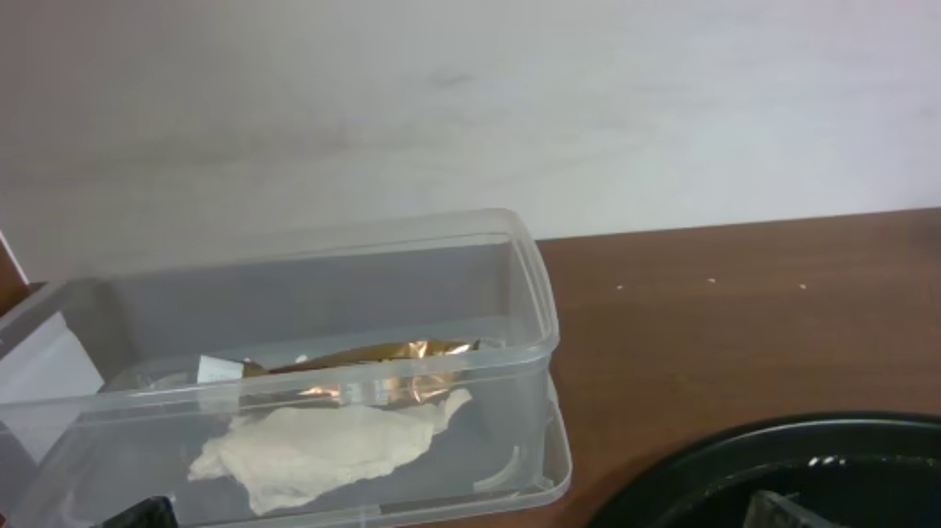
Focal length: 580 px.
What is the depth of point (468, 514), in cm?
31.0
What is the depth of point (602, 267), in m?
0.550
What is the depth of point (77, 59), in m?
0.539
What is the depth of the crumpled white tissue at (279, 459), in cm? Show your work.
True size ~ 14.0 cm
Opposite edges: (190, 479), (445, 423)
Size in the image = sqrt((445 - 190)**2 + (479 - 423)**2) = 261 px
Distance from the camera = focal length * true size / size in the image = 580 * 14.0 / 261 = 31.1 cm
